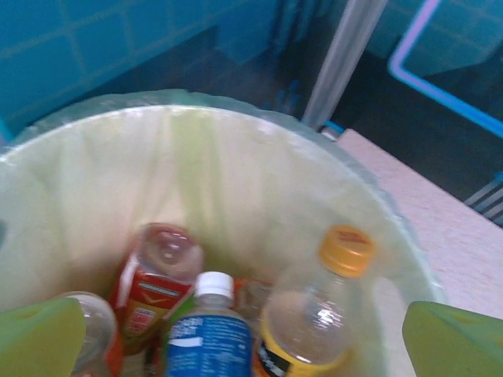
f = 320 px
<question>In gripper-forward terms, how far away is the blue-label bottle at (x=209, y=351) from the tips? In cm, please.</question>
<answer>Around 8.1 centimetres</answer>
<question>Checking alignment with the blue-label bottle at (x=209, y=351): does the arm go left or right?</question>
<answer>Left</answer>
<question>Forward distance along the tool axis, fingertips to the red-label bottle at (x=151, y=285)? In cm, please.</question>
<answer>Around 14.9 centimetres</answer>
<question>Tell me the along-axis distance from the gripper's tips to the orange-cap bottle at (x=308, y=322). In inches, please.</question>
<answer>Around 3.3 inches</answer>
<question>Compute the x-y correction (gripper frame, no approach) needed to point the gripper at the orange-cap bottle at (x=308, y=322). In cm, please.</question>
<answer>4.4 centimetres to the right and 9.7 centimetres down</answer>
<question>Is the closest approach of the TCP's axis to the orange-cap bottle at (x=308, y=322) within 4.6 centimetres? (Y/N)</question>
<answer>N</answer>
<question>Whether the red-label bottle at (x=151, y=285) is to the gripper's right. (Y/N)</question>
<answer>N</answer>
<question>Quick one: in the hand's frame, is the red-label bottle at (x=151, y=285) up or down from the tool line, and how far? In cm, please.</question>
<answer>12.5 centimetres down</answer>
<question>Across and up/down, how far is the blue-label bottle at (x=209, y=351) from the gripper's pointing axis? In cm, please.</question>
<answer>2.2 centimetres to the left and 12.3 centimetres down</answer>
